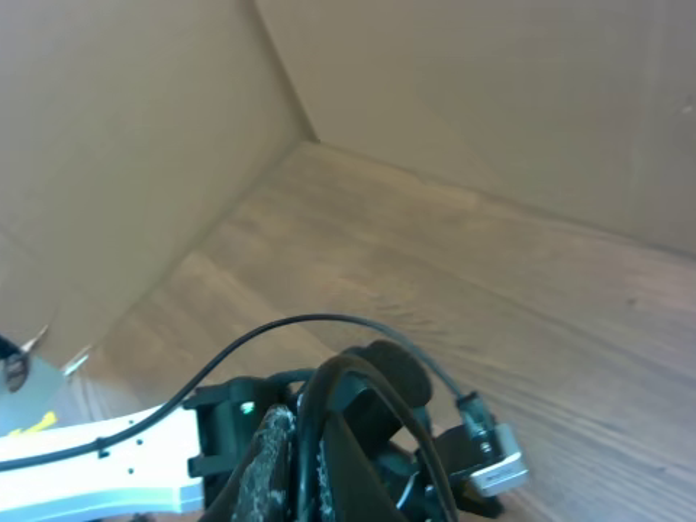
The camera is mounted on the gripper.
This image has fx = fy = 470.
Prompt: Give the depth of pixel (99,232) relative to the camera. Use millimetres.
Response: Maybe 904 mm.

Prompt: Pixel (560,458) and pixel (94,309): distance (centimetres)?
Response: ~88.3 cm

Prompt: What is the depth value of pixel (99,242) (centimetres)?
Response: 91.1 cm.

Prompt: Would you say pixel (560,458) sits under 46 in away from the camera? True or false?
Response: true

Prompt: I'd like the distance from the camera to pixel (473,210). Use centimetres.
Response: Close to 82.5 cm.

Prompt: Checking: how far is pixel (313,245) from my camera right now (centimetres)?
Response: The depth is 91.5 cm.

